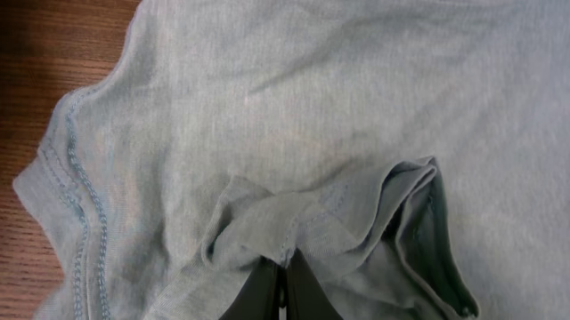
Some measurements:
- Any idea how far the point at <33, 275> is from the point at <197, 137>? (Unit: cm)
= 7.5
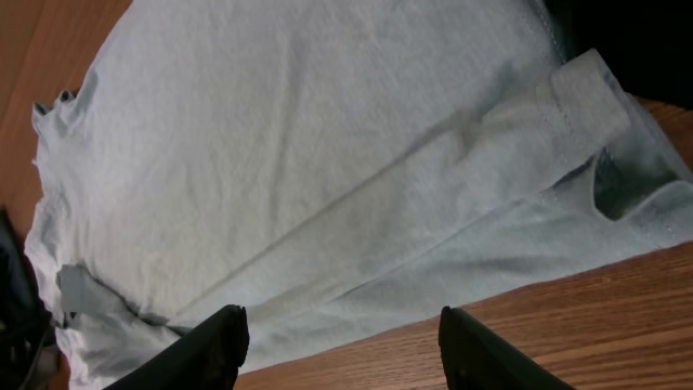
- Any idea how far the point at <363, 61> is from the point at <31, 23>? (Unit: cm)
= 46.0
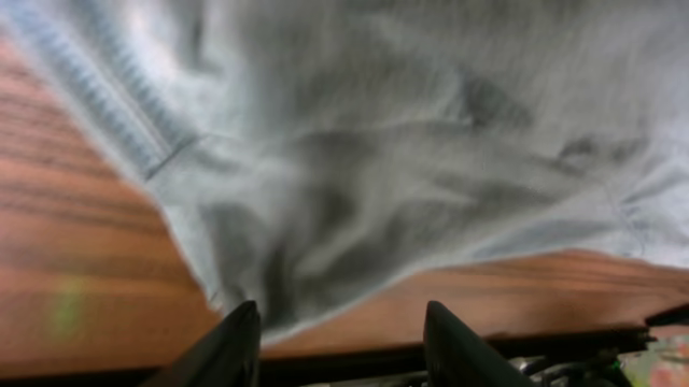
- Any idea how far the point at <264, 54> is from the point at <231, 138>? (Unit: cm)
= 2.3
